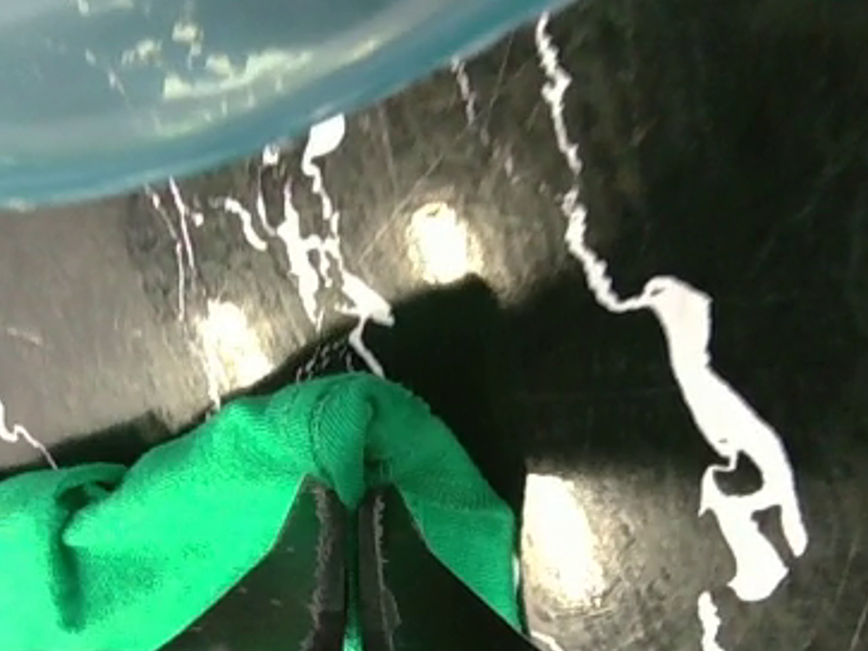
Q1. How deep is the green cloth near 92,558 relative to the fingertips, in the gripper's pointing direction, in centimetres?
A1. Around 1 centimetre forward.

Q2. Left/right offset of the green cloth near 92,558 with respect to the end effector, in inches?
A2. 2 inches to the left to line up with the green cloth near 92,558.

